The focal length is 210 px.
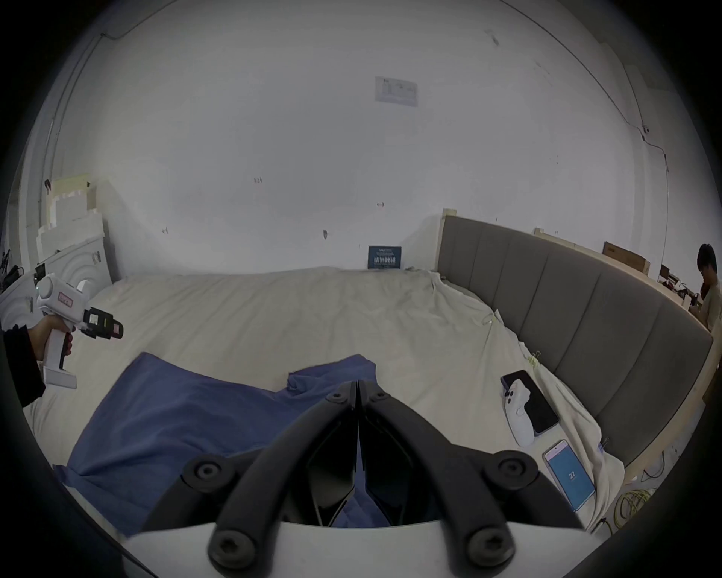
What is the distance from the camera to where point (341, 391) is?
9.4cm

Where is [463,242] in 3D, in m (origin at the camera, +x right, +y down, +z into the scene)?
(0.420, -0.192, 0.801)

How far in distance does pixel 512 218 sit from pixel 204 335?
1.65 m

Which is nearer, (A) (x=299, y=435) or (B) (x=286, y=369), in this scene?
(A) (x=299, y=435)

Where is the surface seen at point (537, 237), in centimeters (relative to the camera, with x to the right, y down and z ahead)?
(47.7, -14.2, 43.9)

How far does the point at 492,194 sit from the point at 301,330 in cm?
125.0

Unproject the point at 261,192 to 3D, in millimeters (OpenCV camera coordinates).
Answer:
(-489, -478, 905)

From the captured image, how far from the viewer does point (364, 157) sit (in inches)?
35.69

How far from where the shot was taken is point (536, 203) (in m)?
1.07

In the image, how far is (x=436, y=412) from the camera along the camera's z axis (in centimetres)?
33.0

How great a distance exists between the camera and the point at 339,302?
712 millimetres

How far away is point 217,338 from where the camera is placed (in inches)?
18.97

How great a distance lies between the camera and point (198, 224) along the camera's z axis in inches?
35.52

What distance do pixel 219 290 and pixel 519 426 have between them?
1.03 meters

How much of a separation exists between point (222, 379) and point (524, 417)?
603 millimetres

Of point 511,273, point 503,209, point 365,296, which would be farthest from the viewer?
point 503,209

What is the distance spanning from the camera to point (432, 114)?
32.69 inches

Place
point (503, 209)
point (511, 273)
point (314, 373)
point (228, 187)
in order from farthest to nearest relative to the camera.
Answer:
1. point (503, 209)
2. point (228, 187)
3. point (511, 273)
4. point (314, 373)

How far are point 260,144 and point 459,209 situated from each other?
1099 millimetres

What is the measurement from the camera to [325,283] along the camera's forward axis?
2.851 feet

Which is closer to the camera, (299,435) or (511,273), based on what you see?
(299,435)

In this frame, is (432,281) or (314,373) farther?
(432,281)

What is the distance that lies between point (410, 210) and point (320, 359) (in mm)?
875
